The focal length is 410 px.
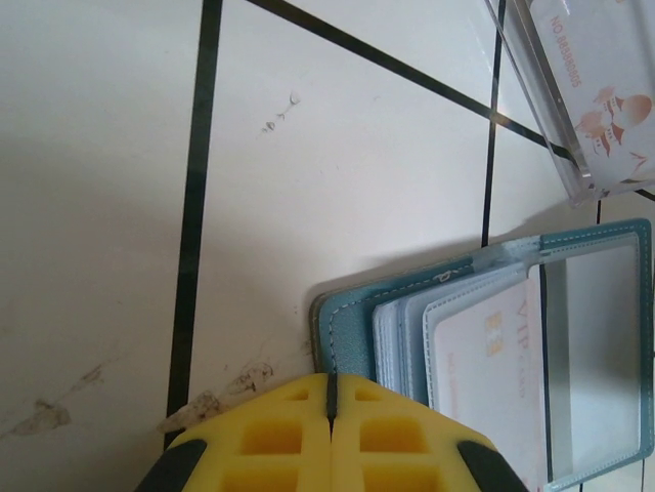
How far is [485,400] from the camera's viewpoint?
0.113m

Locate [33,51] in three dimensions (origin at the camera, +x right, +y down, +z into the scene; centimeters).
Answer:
(-4.4, -3.0, 6.1)

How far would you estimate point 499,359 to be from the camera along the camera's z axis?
11.6 centimetres

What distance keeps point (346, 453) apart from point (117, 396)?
40mm

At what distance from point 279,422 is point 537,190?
13.8cm

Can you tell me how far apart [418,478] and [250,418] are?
3.0 centimetres

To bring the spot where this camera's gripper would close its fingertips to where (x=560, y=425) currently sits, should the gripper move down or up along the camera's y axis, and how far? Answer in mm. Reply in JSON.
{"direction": "down", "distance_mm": 31}

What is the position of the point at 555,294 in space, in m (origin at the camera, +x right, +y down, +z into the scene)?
(0.080, 0.016, 0.140)

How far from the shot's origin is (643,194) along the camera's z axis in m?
0.238

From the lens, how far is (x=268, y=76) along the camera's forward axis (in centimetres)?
8.5

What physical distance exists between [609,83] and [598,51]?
0.043 feet

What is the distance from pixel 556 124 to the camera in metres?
0.157

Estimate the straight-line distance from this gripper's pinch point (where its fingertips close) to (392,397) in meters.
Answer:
0.020

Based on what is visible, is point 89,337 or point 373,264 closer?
point 89,337

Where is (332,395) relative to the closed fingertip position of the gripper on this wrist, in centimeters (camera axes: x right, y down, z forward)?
(0.0, -0.6, -1.5)

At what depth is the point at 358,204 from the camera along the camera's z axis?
0.333 feet

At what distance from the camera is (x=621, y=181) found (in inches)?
6.56

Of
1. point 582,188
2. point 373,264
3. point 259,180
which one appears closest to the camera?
point 259,180

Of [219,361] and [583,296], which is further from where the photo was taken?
[583,296]

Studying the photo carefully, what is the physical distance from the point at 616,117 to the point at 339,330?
0.455 ft

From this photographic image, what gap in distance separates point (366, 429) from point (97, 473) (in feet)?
0.151

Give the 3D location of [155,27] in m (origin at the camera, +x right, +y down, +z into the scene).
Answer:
(-0.030, -0.039, 0.071)

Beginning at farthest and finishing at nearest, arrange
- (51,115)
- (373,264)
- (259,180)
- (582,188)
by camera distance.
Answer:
(582,188), (373,264), (259,180), (51,115)

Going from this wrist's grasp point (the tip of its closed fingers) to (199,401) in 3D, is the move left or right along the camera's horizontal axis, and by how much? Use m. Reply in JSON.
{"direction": "left", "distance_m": 0.026}

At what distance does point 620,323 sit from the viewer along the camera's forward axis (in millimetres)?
160

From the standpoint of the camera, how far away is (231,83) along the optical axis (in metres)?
0.080
